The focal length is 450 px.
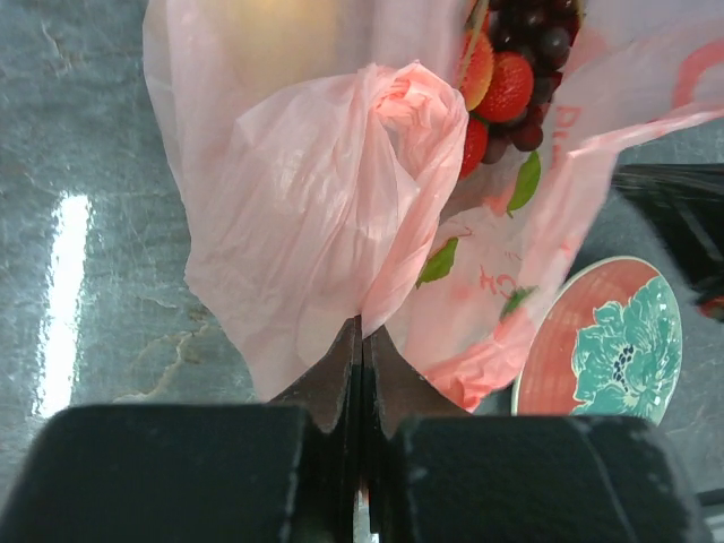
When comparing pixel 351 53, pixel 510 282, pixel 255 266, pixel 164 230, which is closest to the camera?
pixel 255 266

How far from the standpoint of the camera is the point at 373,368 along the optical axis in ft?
0.33

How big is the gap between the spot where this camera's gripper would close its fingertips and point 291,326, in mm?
40

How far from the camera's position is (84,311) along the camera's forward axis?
23.1cm

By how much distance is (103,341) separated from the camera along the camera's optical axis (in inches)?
9.32

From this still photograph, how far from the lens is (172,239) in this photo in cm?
24.3

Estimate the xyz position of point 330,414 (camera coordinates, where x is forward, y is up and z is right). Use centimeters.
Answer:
(7.4, -2.4, -0.6)

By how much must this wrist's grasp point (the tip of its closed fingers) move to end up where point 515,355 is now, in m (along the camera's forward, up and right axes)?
(0.053, -0.019, 0.069)

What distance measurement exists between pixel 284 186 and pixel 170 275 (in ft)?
0.39

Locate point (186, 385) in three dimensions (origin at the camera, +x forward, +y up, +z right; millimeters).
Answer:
(259, -66, -107)

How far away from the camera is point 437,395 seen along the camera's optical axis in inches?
3.42

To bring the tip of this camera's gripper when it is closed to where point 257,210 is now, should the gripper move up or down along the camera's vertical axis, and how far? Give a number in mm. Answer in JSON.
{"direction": "up", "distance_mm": 43}

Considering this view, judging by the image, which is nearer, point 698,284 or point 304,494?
point 304,494

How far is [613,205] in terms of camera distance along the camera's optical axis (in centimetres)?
39.6

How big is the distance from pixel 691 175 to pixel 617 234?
0.587ft

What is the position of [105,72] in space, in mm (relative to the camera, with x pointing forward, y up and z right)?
(218, 100, -131)

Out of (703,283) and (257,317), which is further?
(703,283)

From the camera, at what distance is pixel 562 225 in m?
0.21

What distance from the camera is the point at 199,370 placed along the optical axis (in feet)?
0.86

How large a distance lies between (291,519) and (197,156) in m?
0.23

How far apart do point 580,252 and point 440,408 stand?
1.163 ft

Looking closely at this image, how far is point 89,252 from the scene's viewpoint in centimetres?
22.8

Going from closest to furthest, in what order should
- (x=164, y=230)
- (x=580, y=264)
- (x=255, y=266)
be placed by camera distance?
(x=255, y=266)
(x=164, y=230)
(x=580, y=264)

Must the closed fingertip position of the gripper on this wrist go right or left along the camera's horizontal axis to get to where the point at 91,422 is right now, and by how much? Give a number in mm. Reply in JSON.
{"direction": "left", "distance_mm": 19}

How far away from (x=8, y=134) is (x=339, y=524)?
23.9cm

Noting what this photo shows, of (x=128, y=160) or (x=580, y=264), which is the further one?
(x=580, y=264)

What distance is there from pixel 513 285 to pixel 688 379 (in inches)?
16.95
